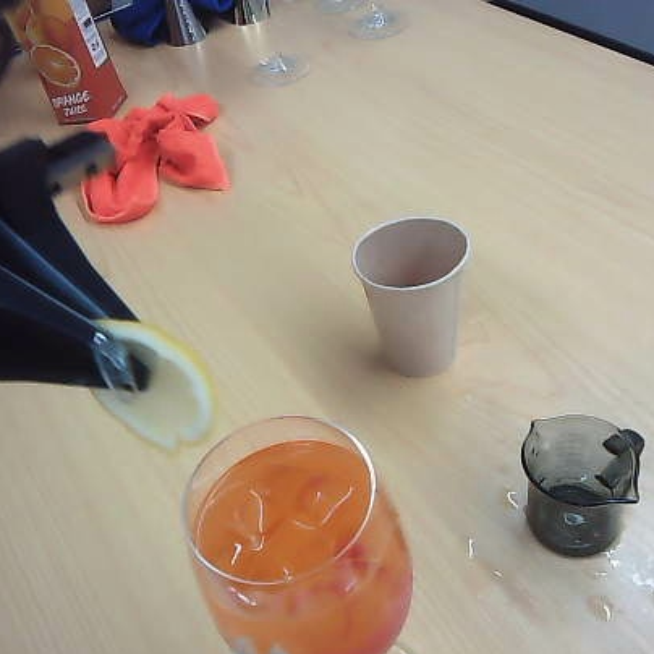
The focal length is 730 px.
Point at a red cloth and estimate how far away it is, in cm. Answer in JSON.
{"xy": [152, 154], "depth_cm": 75.9}
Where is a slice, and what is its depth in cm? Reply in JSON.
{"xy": [164, 390], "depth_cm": 22.0}
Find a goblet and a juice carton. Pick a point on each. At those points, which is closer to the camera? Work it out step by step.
Goblet: at (292, 518), depth ≈ 25.0 cm
Juice carton: at (65, 55), depth ≈ 78.9 cm
Compare the depths: 25.0 < 78.9
Answer: goblet
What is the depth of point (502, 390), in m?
0.51
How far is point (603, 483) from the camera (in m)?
0.43
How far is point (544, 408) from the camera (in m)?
0.49
